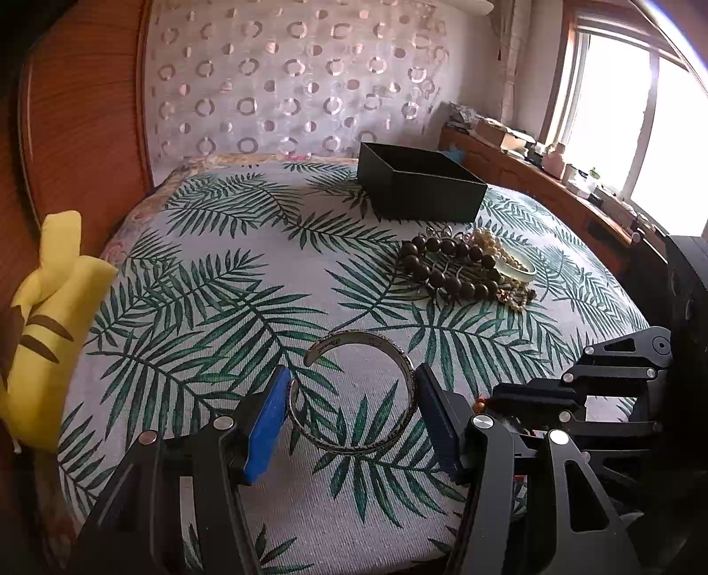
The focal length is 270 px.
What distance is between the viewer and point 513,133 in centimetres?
135.2

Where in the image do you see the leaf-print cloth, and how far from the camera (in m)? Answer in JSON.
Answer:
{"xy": [221, 283], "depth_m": 0.189}

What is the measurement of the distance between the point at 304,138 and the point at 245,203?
1.92 metres

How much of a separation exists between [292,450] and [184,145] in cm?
227.8

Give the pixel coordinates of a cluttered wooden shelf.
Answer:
(552, 176)

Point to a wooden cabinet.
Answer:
(79, 132)

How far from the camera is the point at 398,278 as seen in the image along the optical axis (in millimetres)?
219

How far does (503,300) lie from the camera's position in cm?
21.4

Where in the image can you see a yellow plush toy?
(48, 309)

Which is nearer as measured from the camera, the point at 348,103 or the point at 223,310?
the point at 223,310

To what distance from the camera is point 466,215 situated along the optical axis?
300mm

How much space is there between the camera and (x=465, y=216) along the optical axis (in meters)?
0.30

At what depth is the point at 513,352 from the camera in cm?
17.8

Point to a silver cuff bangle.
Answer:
[400, 354]

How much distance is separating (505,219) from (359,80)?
1941mm

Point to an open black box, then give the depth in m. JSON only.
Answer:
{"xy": [421, 181], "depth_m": 0.257}

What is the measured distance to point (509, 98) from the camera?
144.5 centimetres

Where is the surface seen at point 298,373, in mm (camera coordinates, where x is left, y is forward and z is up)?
(32, 149, -41)

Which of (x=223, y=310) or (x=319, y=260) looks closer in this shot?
(x=223, y=310)

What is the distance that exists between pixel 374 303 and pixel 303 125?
2066 mm

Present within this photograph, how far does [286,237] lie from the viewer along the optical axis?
24.0 cm

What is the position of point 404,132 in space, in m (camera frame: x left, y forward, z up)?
(-0.420, 1.905, 1.380)
